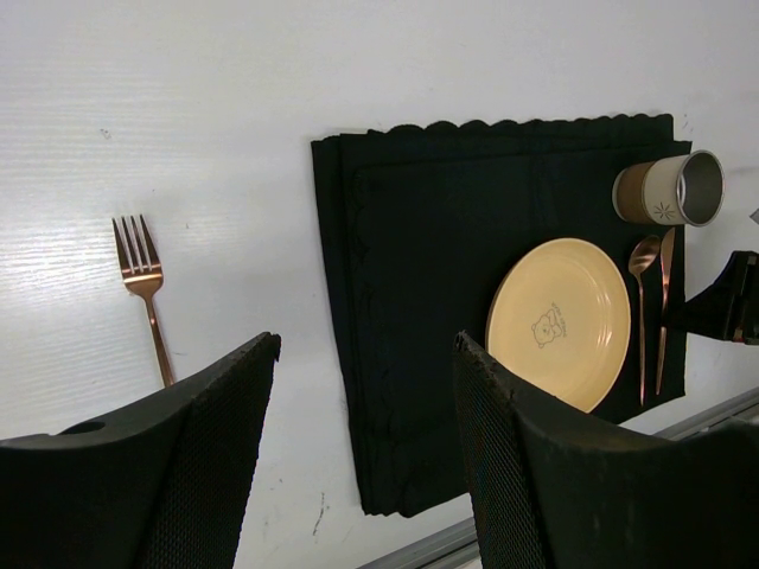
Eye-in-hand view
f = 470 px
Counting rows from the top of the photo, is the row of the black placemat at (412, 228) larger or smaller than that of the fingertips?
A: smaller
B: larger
A
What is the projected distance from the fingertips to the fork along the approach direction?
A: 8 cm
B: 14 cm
B
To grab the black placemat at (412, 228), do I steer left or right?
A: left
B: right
B
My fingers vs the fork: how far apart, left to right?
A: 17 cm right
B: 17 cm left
B
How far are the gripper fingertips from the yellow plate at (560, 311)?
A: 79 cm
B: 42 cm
B
